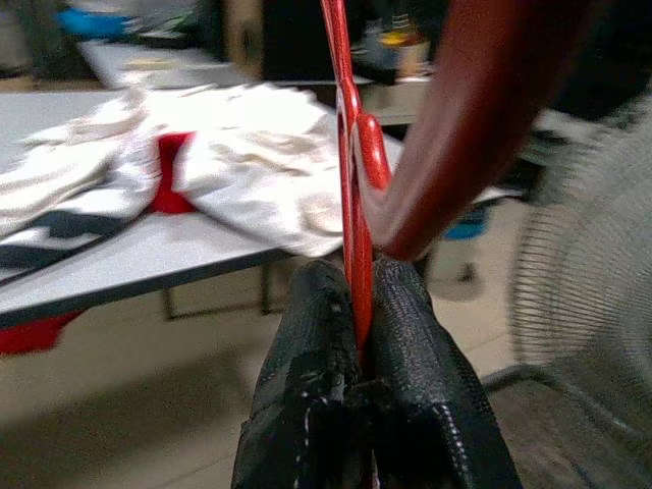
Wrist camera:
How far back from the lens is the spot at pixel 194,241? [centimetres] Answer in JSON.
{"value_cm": 37.5}
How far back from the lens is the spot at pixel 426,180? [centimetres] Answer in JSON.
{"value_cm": 4.8}
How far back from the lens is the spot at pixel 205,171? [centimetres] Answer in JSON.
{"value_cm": 38.7}
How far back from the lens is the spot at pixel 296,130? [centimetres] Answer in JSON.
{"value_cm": 42.0}
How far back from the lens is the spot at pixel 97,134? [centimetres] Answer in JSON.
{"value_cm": 41.7}
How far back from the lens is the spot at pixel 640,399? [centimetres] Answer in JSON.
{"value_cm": 37.2}
